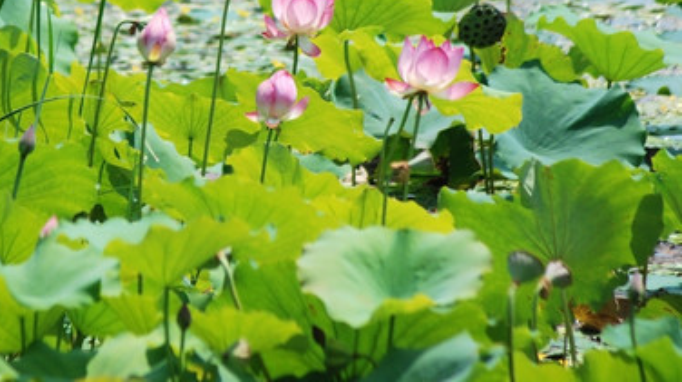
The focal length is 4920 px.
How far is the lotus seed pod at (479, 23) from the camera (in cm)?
1122.1
